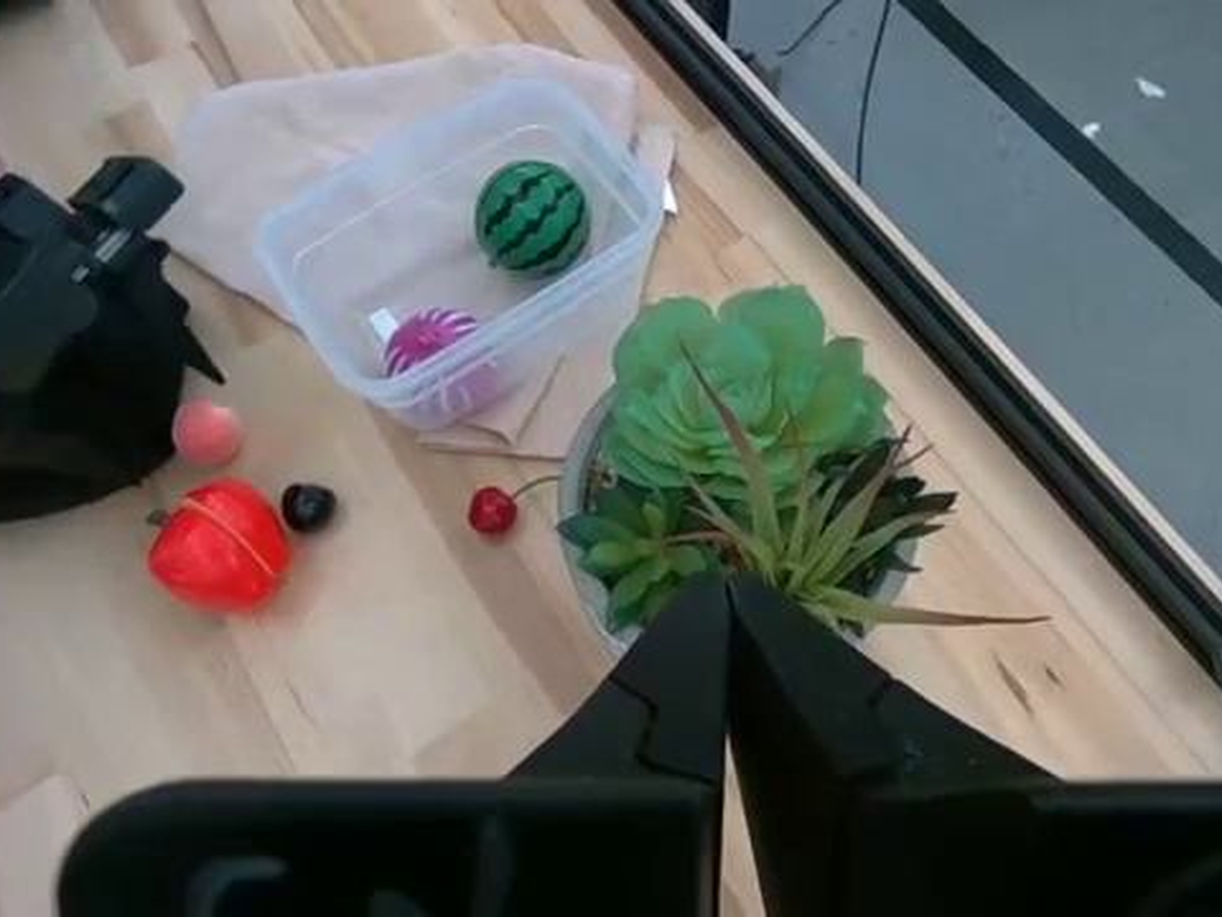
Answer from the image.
the green striped ball at (533, 220) how wide
A) 3.1 cm B) 5.8 cm C) 11.0 cm
-> B
How much distance separates the camera from the succulent at (803, 398)?
A) 27.9 cm B) 48.6 cm
-> A
What's the range from the camera to the dark ball at (306, 500)?
A) 40.4 cm B) 90.6 cm C) 60.5 cm
-> A
From where this photo was taken, how far away is the green striped ball at (533, 220)?
A) 12.1 cm B) 41.7 cm C) 22.4 cm D) 77.5 cm
-> B
